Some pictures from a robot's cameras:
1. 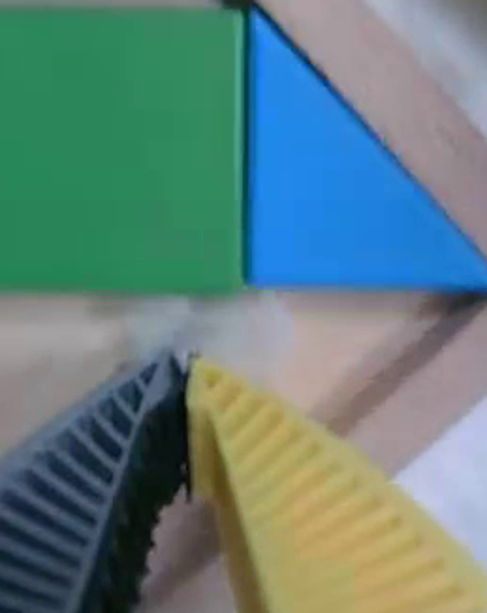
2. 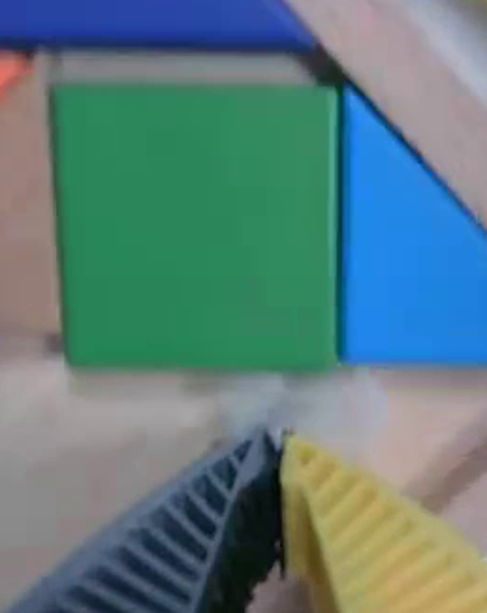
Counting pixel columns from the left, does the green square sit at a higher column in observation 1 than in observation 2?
no
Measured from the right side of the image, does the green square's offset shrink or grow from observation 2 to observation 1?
grow
